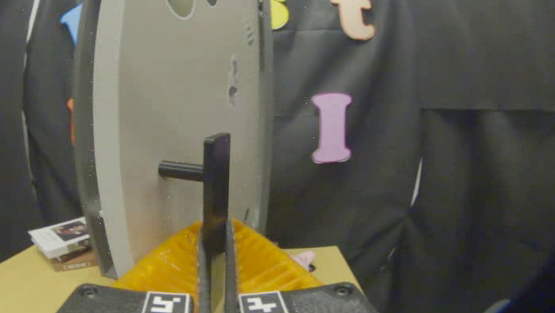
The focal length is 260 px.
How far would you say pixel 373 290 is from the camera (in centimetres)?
117.0

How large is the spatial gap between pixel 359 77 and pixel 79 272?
129.1 cm

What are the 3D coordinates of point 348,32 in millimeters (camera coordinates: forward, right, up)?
(957, 329, 565)

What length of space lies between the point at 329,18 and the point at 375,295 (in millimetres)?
1527

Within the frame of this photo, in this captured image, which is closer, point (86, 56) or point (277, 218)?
point (86, 56)

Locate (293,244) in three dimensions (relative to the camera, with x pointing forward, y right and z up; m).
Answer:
(1.134, 0.091, -0.453)

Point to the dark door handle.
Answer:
(215, 182)

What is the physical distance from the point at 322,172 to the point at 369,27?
0.73 meters

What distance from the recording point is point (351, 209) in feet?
3.68

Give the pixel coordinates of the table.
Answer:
(27, 294)

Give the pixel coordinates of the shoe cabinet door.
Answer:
(171, 93)

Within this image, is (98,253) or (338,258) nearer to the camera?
(98,253)

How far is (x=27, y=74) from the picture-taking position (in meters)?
0.74

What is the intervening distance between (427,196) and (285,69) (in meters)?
0.86

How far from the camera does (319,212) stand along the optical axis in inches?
43.77

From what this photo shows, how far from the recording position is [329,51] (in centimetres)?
96.7

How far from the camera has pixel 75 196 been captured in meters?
0.89

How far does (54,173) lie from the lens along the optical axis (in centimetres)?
86.8

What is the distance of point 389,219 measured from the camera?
44.56 inches
